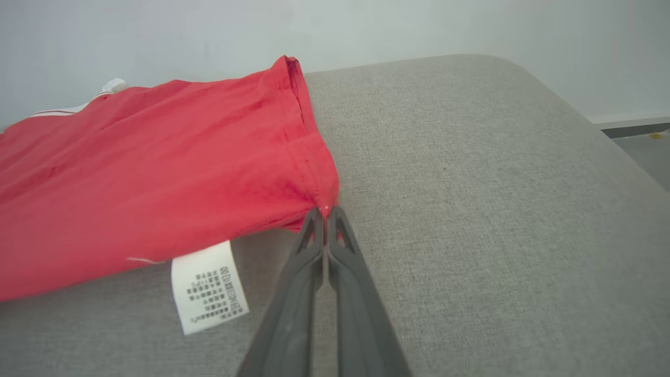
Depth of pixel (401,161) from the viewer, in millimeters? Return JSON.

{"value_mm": 209}

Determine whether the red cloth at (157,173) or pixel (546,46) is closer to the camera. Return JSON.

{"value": "red cloth at (157,173)"}

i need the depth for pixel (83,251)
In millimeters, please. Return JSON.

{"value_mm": 146}

